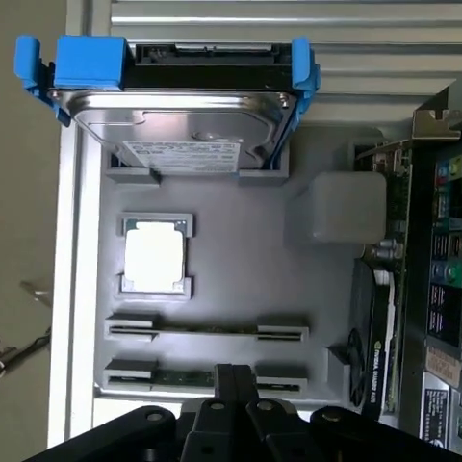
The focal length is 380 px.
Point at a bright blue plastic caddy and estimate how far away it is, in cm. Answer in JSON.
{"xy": [89, 64], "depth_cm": 14.2}
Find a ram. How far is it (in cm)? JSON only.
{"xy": [176, 378], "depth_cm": 28.0}
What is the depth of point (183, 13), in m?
0.303
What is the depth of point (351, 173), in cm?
14.8
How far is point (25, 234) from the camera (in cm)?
118.9
